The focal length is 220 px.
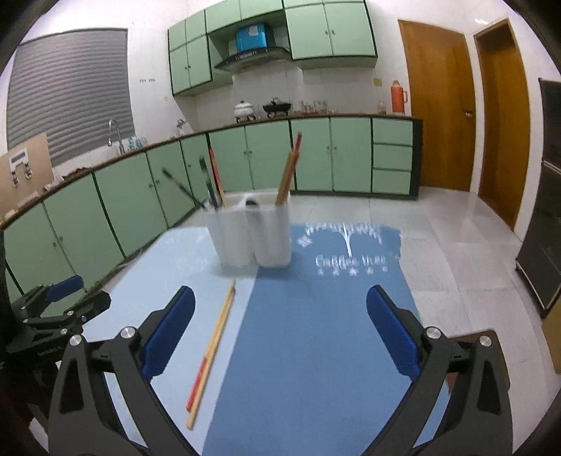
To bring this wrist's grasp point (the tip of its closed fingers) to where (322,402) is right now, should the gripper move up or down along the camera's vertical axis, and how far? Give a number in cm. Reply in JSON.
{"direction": "down", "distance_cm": 14.7}

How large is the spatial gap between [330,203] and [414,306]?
5.476 ft

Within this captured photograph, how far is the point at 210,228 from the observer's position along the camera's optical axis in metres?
0.366

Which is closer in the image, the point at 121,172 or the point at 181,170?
the point at 121,172

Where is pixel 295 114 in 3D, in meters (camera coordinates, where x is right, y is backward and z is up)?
(0.136, -1.884, 1.119)

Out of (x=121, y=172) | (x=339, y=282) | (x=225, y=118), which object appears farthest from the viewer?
(x=225, y=118)

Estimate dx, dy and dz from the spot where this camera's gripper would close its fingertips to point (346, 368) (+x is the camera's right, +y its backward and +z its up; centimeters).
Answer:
(7.5, -7.4, -12.5)

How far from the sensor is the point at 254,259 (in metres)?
0.415

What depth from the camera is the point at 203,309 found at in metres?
0.308

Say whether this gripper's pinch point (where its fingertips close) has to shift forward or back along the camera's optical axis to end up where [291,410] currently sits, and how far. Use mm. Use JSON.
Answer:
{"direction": "forward", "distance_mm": 36}

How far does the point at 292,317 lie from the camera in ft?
0.937

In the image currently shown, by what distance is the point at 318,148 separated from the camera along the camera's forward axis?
183.3 centimetres

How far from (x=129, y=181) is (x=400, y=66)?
278.4 cm

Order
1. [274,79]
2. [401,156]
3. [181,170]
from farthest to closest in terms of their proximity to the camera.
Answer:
[274,79]
[181,170]
[401,156]

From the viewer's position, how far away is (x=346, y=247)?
414 mm

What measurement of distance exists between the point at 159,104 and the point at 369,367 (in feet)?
9.245

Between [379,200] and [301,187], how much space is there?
30.19 inches

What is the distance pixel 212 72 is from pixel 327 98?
1307 millimetres

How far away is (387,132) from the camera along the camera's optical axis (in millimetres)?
1539

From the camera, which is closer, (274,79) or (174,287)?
(174,287)

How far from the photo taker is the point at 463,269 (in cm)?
90.7

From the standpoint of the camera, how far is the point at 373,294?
0.098 metres

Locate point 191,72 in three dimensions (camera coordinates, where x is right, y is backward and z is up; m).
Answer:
(-1.030, -1.830, 1.816)

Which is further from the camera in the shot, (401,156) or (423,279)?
(401,156)

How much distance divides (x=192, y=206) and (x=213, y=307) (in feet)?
6.249

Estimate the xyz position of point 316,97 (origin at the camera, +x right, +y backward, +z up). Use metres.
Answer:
(0.394, -2.035, 1.454)

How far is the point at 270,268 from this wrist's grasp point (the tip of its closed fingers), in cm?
26.2
